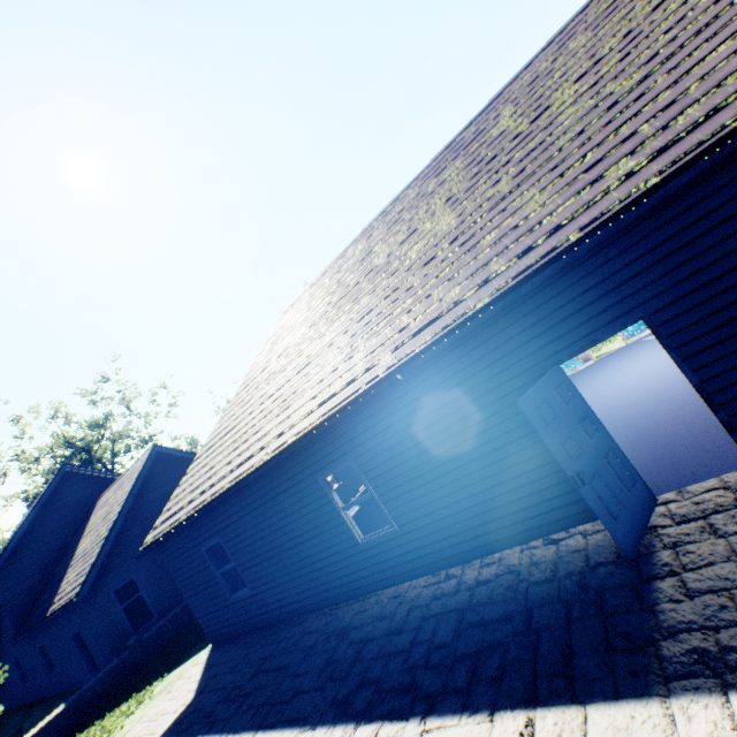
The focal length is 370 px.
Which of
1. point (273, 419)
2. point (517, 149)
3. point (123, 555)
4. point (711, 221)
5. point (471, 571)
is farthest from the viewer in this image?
point (123, 555)

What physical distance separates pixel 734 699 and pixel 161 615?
63.6 feet

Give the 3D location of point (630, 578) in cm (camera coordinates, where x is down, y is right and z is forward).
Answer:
(232, 289, 406)

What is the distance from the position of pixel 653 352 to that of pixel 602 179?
7.96m

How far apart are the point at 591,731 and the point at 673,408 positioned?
600 cm

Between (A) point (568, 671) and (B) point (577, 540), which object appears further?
(B) point (577, 540)

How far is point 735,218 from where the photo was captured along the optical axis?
4043mm

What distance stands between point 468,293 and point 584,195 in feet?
6.22

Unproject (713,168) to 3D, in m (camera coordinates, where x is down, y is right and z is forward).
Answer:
(-2.19, 3.78, 4.04)

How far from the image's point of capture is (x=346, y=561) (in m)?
7.70

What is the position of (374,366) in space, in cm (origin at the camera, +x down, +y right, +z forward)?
(-3, 11, 648)

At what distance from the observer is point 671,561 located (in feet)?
12.9

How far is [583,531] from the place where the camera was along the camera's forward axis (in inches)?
208

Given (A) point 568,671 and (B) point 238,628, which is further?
(B) point 238,628

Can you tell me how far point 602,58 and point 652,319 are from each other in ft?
16.7

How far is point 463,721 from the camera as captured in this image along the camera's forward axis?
12.2ft

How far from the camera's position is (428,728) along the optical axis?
3.90m

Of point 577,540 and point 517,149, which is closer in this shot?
point 577,540

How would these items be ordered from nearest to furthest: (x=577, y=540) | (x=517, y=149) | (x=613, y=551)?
(x=613, y=551), (x=577, y=540), (x=517, y=149)

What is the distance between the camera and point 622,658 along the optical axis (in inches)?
131

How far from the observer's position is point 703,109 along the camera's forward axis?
13.5 feet

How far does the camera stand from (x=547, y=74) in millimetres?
7629

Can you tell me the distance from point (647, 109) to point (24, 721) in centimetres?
3050
